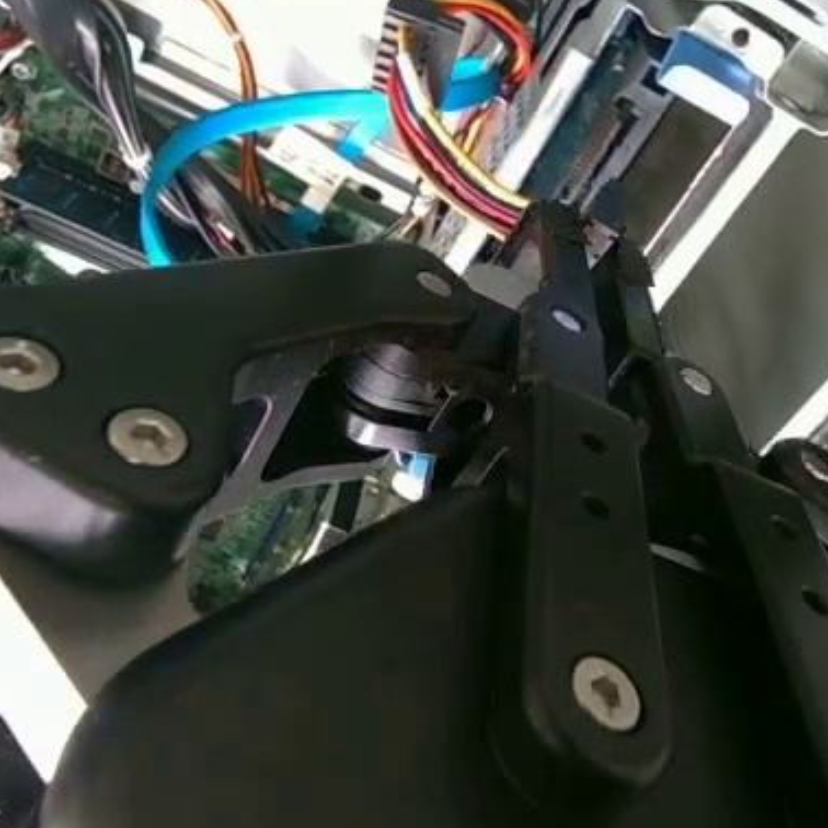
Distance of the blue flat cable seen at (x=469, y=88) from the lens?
about 21.9 cm
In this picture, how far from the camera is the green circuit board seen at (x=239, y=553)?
about 42.7 cm
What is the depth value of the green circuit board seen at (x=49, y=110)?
about 30.9 cm
